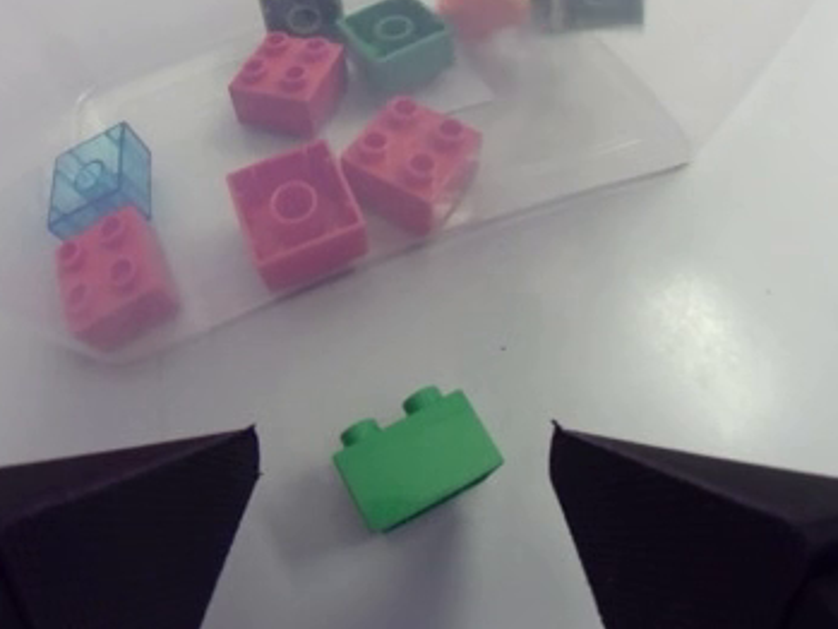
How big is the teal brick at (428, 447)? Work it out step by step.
Actual span ~ 3.1 cm
Edges: (350, 489), (479, 420)
Span in the image = sqrt((479 - 350)**2 + (489 - 420)**2) = 146 px
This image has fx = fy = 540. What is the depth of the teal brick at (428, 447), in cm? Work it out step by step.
Depth = focal length * actual span / span in the image = 540 * 3.1 / 146 = 11.5 cm
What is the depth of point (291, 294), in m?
0.161
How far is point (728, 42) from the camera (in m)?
0.115
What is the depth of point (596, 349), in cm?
15.2
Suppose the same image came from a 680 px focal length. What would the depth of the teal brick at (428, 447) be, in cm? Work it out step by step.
Depth = focal length * actual span / span in the image = 680 * 3.1 / 146 = 14.4 cm
